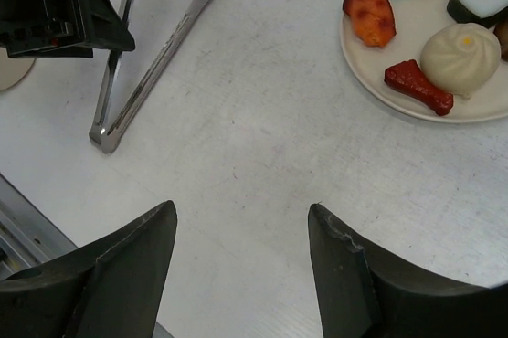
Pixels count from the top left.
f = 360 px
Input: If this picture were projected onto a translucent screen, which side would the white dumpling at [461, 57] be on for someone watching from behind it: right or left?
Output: Left.
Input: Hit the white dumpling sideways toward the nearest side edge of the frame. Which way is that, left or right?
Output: Right.
